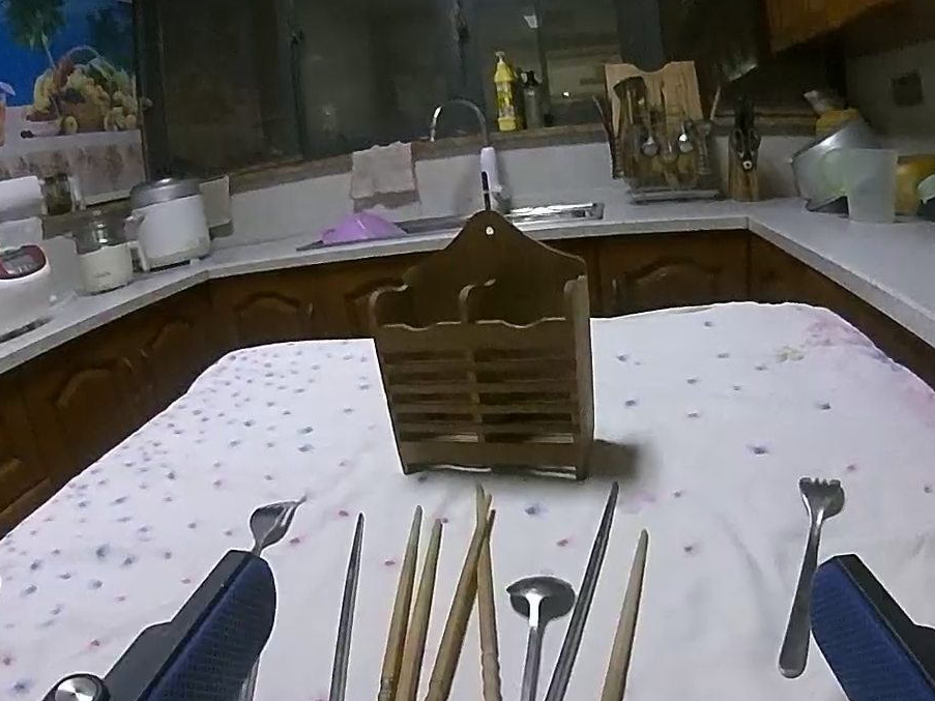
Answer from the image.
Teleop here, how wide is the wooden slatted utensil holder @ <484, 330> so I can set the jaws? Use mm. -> 152 millimetres
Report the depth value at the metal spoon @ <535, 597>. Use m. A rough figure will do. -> 0.33 metres
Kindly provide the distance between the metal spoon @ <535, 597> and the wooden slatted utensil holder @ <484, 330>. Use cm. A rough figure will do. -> 18 centimetres
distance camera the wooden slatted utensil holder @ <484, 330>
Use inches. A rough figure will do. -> 17 inches
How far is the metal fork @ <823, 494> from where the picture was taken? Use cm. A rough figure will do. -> 38 centimetres
